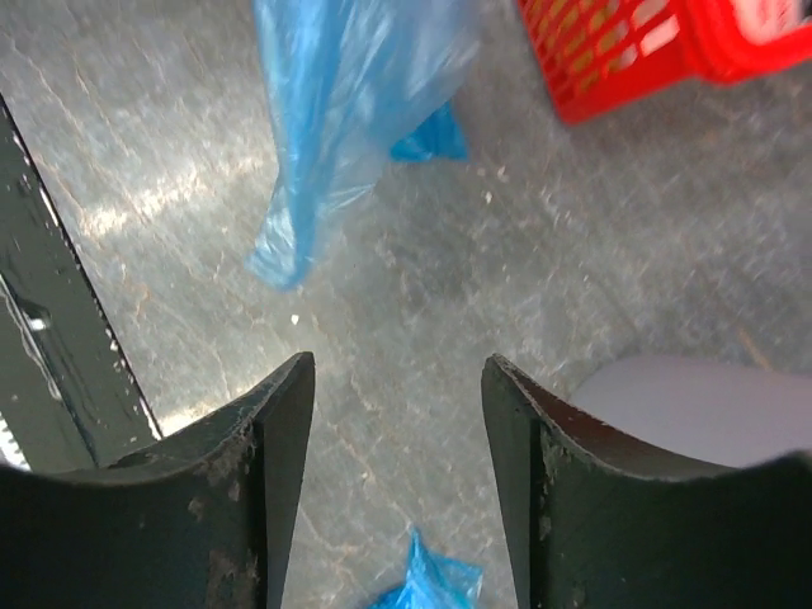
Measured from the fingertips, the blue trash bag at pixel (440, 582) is 39 cm away.
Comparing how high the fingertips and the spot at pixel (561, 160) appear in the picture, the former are lower.
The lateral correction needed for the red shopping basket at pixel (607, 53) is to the right.
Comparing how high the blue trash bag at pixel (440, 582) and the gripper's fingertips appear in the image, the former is lower.
